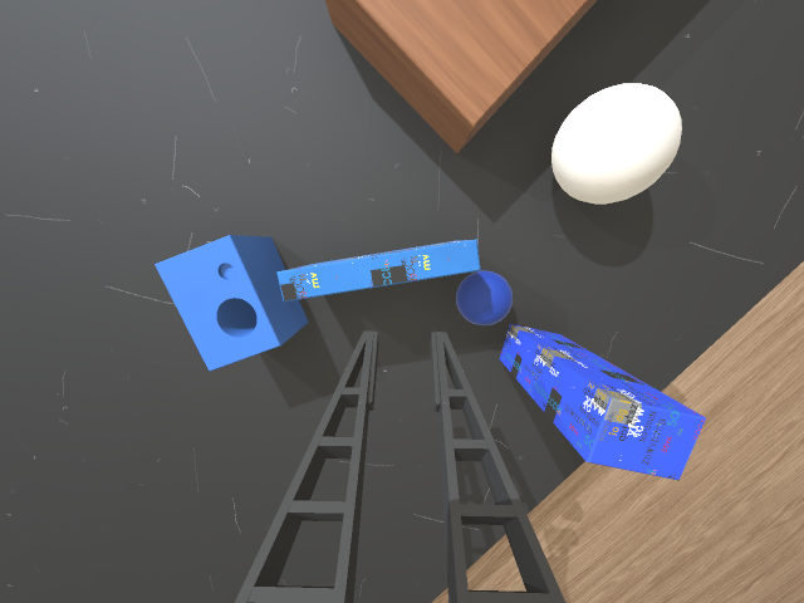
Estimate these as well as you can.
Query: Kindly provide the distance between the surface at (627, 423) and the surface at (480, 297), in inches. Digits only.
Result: 4.1
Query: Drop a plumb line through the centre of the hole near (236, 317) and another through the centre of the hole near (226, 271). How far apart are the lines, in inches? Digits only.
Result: 1.1
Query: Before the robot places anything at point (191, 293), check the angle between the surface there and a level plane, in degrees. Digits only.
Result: 0
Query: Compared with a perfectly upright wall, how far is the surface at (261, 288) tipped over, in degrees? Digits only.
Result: 1
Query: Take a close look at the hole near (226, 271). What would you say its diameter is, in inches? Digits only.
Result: 0.4
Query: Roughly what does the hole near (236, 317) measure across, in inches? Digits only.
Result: 1.0
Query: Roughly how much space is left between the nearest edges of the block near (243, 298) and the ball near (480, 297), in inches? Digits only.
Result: 4.6
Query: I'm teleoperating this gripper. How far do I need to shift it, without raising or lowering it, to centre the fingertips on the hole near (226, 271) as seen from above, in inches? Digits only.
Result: 4.2
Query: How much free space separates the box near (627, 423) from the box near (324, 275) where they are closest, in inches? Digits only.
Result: 2.6
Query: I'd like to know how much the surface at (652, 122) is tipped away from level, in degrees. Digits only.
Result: 7
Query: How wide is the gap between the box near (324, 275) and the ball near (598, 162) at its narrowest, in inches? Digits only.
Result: 2.9
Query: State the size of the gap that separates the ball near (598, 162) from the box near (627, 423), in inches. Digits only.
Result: 3.8
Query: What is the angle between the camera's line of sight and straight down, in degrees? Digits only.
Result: 11
